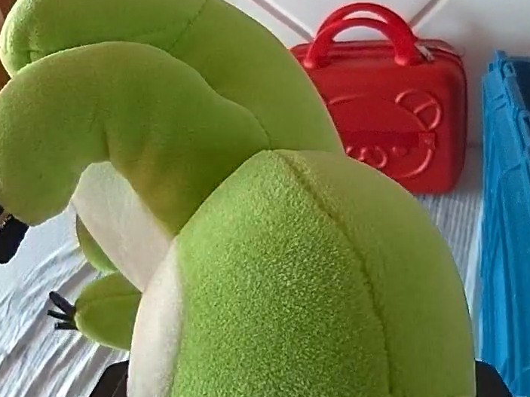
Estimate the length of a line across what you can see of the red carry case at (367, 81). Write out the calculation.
True size ≈ 28.0 cm
Endpoints: (304, 43), (467, 141)
Size in the image = √((467 - 304)² + (141 - 43)²) = 190 px
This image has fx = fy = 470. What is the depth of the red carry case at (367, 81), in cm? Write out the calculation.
Distance = focal length · true size / size in the image = 470 · 28.0 / 190 = 69.3 cm
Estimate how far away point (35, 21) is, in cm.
9.7
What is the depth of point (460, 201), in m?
0.727
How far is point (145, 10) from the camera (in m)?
0.106
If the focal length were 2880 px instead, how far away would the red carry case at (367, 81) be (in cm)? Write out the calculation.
Distance = focal length · true size / size in the image = 2880 · 28.0 / 190 = 424.4 cm
